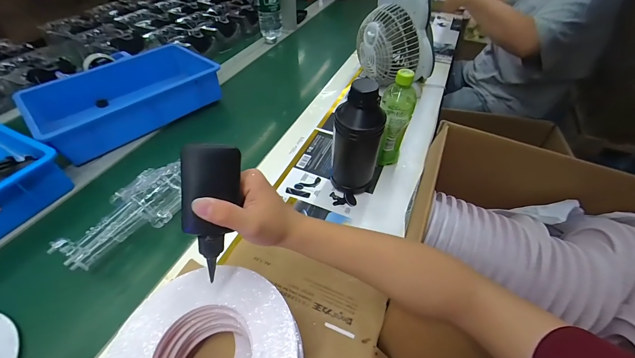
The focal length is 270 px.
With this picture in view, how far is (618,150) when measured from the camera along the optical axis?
5.314 ft

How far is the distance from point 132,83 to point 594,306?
1170 millimetres

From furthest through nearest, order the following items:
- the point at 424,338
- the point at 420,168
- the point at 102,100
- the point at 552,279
the point at 102,100 > the point at 420,168 > the point at 552,279 > the point at 424,338

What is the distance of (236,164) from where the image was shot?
27.4 centimetres

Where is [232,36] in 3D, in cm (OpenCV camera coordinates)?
(-32.8, -54.9, 103.9)

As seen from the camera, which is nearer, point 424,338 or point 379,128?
point 424,338

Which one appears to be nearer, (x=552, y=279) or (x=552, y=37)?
(x=552, y=279)

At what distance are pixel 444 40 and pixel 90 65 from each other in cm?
121.9

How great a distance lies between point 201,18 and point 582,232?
130.3 cm

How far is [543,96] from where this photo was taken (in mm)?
943

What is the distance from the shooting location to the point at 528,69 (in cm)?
80.8

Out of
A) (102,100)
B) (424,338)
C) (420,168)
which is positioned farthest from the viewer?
(102,100)

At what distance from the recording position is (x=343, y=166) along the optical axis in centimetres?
51.7

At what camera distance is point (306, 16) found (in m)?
1.25

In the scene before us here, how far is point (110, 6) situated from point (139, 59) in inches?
21.64

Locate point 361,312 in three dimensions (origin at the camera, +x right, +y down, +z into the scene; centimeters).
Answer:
(6.5, 19.7, 39.8)

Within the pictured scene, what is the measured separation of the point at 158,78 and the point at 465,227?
3.104 feet

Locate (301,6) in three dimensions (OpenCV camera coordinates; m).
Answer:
(-0.090, -0.938, 1.470)

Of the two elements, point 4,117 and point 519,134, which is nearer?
point 4,117

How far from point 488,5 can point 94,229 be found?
1.08 meters

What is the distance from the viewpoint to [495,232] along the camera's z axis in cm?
50.2

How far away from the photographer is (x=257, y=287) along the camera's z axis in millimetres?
328

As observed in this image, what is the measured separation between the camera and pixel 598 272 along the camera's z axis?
440 mm
